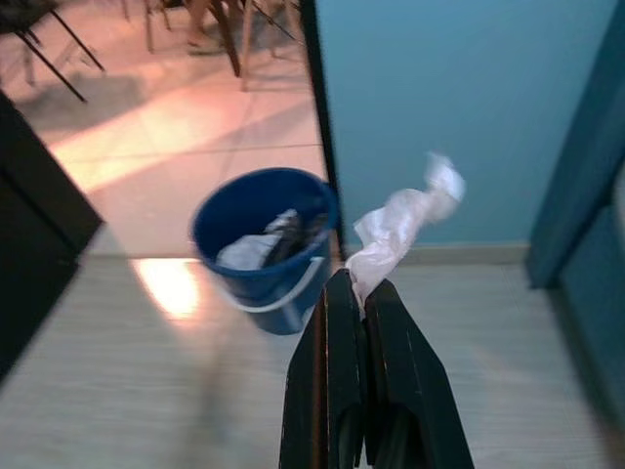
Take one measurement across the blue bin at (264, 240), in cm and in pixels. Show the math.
Physical size: about 30.0 cm
Endpoints: (233, 302), (301, 171)
Size in the image = sqrt((301 - 233)^2 + (302 - 171)^2) = 148 px
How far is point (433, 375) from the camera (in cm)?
7.0
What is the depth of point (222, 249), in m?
0.861
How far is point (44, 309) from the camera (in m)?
1.004
